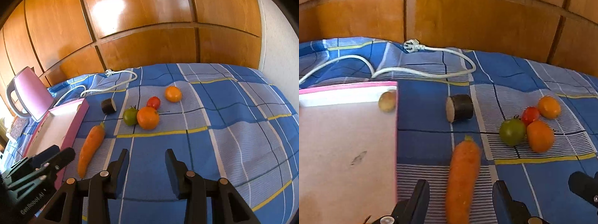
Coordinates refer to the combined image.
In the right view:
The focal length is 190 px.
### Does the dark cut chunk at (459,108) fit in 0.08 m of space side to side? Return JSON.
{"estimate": true}

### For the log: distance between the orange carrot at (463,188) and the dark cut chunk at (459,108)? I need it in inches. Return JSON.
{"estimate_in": 4.2}

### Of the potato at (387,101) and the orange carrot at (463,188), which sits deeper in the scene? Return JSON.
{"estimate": "potato"}

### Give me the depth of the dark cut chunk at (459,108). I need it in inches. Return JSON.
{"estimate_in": 9.1}

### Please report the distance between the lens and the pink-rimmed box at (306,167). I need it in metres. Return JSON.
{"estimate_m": 0.159}

